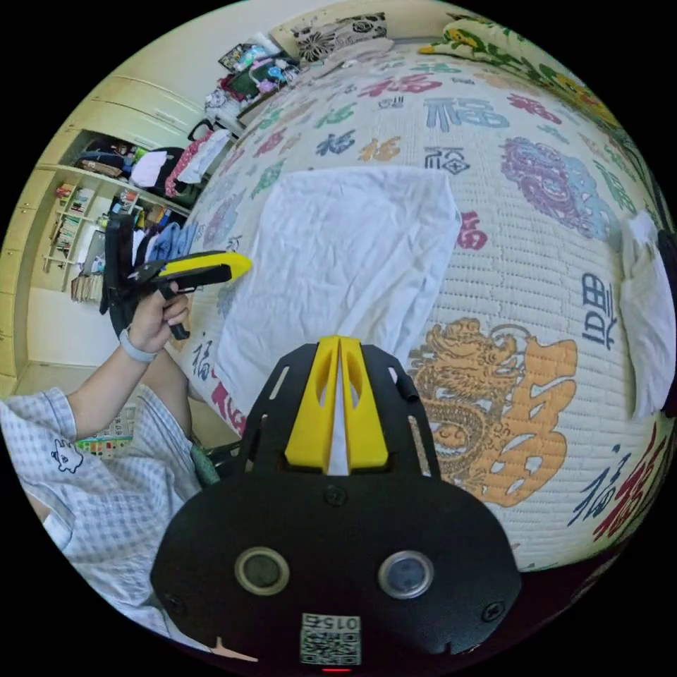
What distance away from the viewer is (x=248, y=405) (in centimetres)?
24.0

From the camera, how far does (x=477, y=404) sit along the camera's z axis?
120mm

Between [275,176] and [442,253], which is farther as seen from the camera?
[275,176]

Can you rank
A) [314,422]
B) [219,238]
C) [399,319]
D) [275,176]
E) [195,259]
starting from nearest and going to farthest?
[314,422]
[399,319]
[195,259]
[275,176]
[219,238]

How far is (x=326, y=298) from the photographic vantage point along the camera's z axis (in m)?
0.192

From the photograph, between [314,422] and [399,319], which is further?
[399,319]

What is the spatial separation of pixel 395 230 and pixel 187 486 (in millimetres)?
537

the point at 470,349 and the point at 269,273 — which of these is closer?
the point at 470,349

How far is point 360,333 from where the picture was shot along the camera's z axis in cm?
17.1

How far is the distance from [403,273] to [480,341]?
0.275 feet

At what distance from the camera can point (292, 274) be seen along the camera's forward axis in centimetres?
21.5

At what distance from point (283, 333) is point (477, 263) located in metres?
0.201

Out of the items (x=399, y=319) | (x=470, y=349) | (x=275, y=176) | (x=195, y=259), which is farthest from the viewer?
(x=275, y=176)

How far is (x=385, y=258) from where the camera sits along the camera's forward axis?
0.551ft

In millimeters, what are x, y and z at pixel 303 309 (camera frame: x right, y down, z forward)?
(-35, -35, 205)

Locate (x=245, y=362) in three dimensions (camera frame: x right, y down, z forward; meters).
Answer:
(-0.122, 0.027, 0.247)

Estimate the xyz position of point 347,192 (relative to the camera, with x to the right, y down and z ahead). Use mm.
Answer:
(12, -170, 189)

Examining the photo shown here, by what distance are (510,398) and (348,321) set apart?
0.149 m

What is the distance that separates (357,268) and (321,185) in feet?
0.452

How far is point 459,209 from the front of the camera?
0.136m

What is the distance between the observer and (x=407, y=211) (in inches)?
6.32

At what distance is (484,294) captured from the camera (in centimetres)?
12.5

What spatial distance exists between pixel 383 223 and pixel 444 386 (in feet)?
0.512
